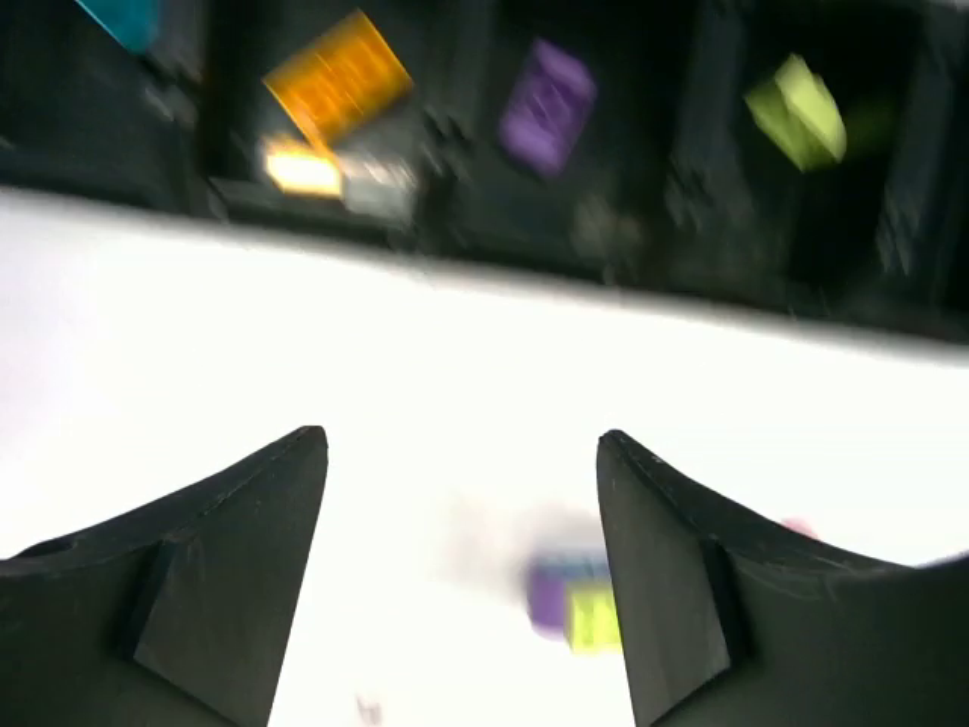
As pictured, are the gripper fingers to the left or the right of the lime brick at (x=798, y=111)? left
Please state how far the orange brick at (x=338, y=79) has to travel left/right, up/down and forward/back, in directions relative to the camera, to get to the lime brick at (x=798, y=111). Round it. right 10 in, down 0 in, forward 1 in
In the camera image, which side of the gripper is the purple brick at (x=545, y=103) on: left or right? right
